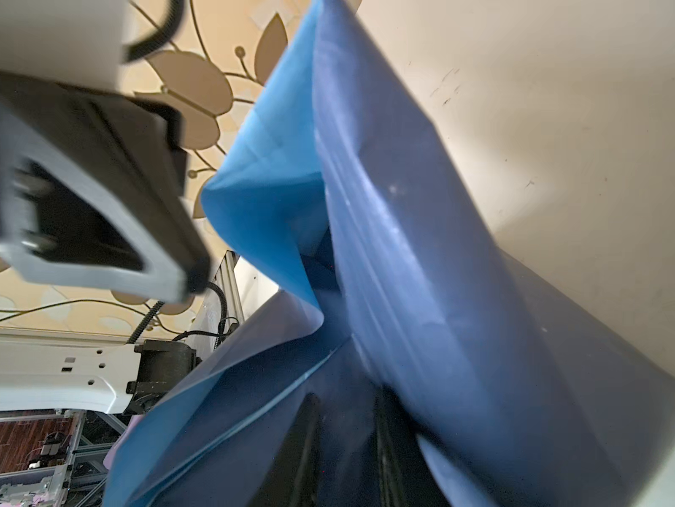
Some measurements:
- How much distance separates the camera from the spot at [601, 348]? I need it in cm.
= 15.1
- How much distance separates the camera from the spot at [599, 64]? I need it in cm.
= 18.4
- How much distance separates the camera from the spot at [110, 345]? I need it in cm.
= 37.5
- How much distance separates the camera from the spot at [448, 28]? I need it in cm.
= 30.5
- How much distance separates the camera from the spot at [670, 422]? I need it in cm.
= 13.0
- How much distance separates the camera from the spot at [614, 250]? I need it in cm.
= 15.7
- How far are the spot at [601, 348] and the spot at [590, 184] from each other? I need it in cm.
= 9.2
- Guess how far the spot at [590, 184] is from the lens. I need it in cm.
= 17.3
